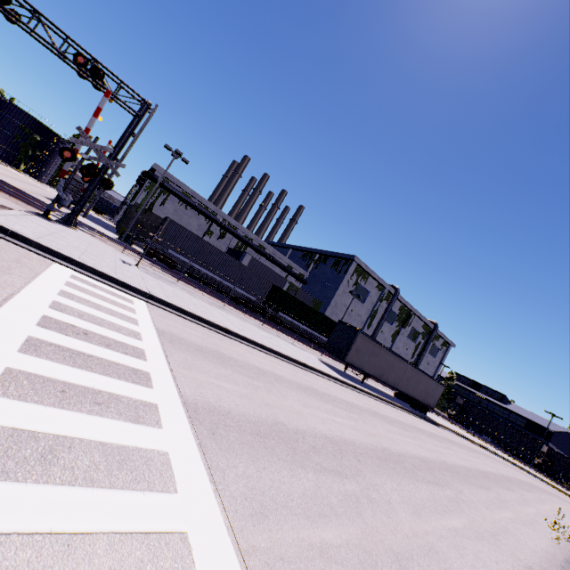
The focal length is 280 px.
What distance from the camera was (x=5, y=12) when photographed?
47.2 feet

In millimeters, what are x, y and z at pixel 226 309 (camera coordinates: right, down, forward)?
(-4644, 1950, 22688)

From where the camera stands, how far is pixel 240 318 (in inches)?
880

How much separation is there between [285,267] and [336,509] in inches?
1850

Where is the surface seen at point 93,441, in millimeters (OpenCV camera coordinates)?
(-2024, 1656, 3020)

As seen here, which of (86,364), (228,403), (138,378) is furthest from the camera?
(228,403)

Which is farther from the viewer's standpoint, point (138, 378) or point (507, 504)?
point (507, 504)

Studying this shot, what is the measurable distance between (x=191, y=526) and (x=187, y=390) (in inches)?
112

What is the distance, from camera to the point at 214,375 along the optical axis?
6.95 m

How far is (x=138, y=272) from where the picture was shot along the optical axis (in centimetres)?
1464

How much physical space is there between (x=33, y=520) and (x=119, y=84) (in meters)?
20.8

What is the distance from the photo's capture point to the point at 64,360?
4.14m

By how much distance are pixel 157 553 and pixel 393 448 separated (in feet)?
31.2

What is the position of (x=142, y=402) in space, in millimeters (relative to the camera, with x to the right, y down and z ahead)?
(-2106, 1726, 4199)

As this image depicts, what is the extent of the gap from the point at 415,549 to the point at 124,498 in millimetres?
4510

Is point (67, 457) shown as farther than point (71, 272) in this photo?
No

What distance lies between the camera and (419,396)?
92.4ft

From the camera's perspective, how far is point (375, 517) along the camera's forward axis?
15.3ft

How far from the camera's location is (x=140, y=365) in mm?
5297

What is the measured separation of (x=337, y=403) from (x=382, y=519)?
7373 millimetres

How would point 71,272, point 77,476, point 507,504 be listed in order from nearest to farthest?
point 77,476 → point 71,272 → point 507,504

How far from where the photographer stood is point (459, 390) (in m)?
65.8

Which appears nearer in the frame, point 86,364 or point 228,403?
point 86,364
